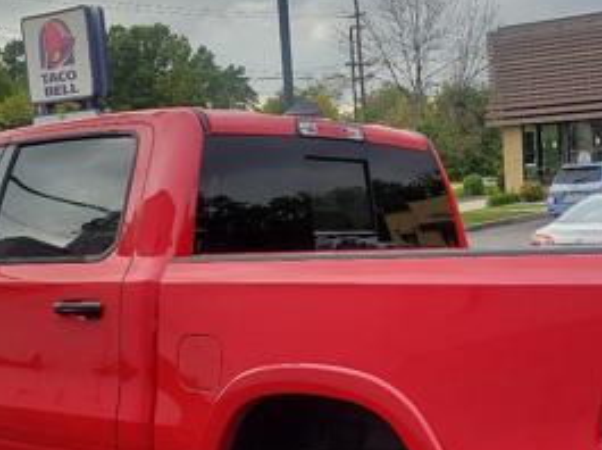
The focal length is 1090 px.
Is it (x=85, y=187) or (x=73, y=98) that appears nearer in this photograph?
(x=85, y=187)

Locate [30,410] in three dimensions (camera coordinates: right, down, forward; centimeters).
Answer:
(-97, 67, 392)

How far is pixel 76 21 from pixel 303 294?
6123 mm

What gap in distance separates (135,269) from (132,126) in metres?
0.59

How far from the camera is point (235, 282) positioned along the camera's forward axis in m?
3.30

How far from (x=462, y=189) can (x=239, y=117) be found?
45033mm

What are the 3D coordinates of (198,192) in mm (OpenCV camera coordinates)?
(-346, -109, 3760)

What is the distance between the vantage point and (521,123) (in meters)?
42.0

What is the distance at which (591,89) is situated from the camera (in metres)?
40.4

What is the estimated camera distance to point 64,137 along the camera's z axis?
4.21m

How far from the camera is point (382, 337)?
290cm

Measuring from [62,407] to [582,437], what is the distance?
6.53ft

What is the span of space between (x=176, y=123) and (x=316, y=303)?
1.06 m

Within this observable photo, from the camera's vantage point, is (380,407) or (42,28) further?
(42,28)

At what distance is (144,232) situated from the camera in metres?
3.68

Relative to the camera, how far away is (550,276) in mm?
2578

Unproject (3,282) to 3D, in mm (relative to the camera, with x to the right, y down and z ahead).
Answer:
(-1091, 217, 4062)

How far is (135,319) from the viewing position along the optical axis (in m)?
3.56

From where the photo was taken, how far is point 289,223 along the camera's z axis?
406 cm

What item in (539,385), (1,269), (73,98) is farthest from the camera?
(73,98)

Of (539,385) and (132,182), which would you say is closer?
(539,385)

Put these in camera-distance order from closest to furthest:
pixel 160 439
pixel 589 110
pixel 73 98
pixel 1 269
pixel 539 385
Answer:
pixel 539 385
pixel 160 439
pixel 1 269
pixel 73 98
pixel 589 110

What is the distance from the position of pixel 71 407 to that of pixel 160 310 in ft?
1.83
